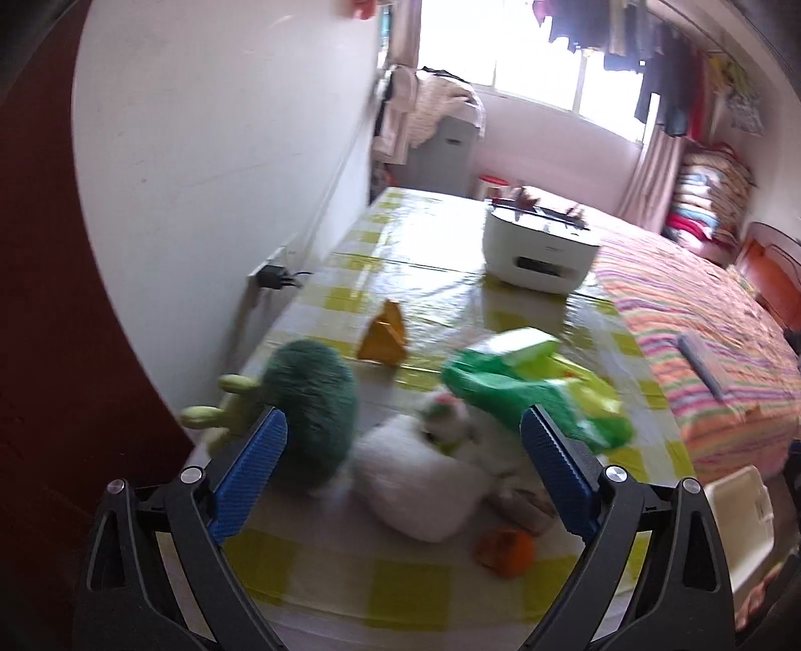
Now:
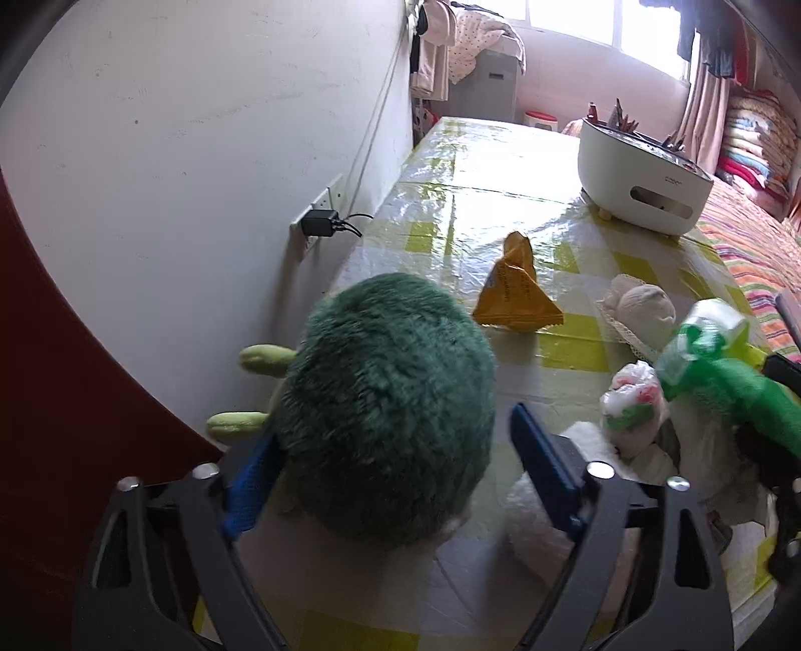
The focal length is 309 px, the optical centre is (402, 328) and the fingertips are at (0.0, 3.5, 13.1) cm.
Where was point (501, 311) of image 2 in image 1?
[373, 352]
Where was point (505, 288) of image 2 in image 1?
[375, 336]
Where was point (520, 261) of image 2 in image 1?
[387, 319]
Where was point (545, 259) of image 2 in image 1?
[426, 317]
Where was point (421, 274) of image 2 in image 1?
[330, 326]
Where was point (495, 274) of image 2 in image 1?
[369, 327]
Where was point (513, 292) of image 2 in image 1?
[380, 339]
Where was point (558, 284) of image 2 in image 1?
[430, 335]
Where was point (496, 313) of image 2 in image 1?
[371, 354]
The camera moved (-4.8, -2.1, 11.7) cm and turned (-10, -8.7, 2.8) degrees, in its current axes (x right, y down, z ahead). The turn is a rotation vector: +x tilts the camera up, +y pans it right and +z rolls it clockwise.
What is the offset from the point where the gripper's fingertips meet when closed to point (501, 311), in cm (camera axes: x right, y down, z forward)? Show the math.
Same point in image 1: (373, 352)
Lens distortion: small
Without the rotation = (373, 352) rotated by (10, 8.7, -2.8) degrees = (420, 298)
Shift in x = 420 − 501 = -81 px
Pixels from centre = 420 − 402 = 18 px
Depth = (focal length × move right − pixels from centre × move ahead) / shift = (309 × (-4.8) − 18 × 11.7) / (-81) = (-1483.2 − 210.6) / (-81) = -1693.8 / (-81) = 20.9 cm
Right of the camera ≈ 6.9 cm
Down from the camera ≈ -1.2 cm
Offset = (right, down, depth) − fingertips = (6.9, -1.2, 20.9) − (0.0, 3.5, 13.1) = (6.9, -4.7, 7.8) cm
Between the fingers? no
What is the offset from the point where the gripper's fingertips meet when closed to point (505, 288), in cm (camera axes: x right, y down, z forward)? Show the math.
Same point in image 1: (375, 336)
Lens distortion: small
Without the rotation = (375, 336) rotated by (10, 8.7, -2.8) degrees = (421, 282)
Shift in x = 421 − 505 = -84 px
Pixels from centre = 421 − 402 = 19 px
Depth = (focal length × move right − pixels from centre × move ahead) / shift = (309 × (-4.8) − 19 × 11.7) / (-84) = (-1483.2 − 222.3) / (-84) = -1705.5 / (-84) = 20.3 cm
Right of the camera ≈ 7.0 cm
Down from the camera ≈ -2.8 cm
Offset = (right, down, depth) − fingertips = (7.0, -2.8, 20.3) − (0.0, 3.5, 13.1) = (7.0, -6.3, 7.2) cm
Between the fingers? no
